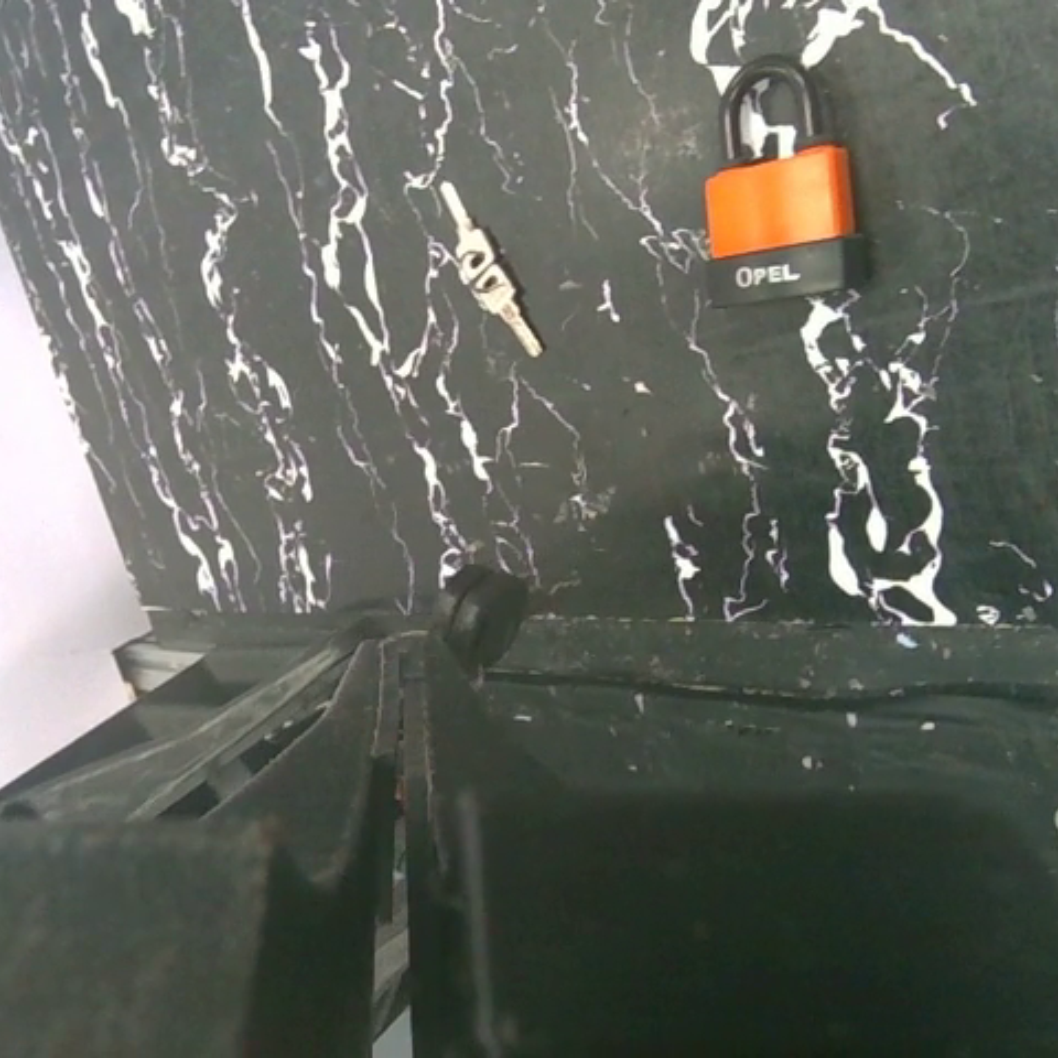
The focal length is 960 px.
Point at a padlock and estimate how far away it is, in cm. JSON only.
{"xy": [779, 199], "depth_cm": 28.5}
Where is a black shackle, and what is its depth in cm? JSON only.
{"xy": [772, 67], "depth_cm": 28.9}
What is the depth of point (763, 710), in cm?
38.4
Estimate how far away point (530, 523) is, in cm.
43.3
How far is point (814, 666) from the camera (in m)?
0.36
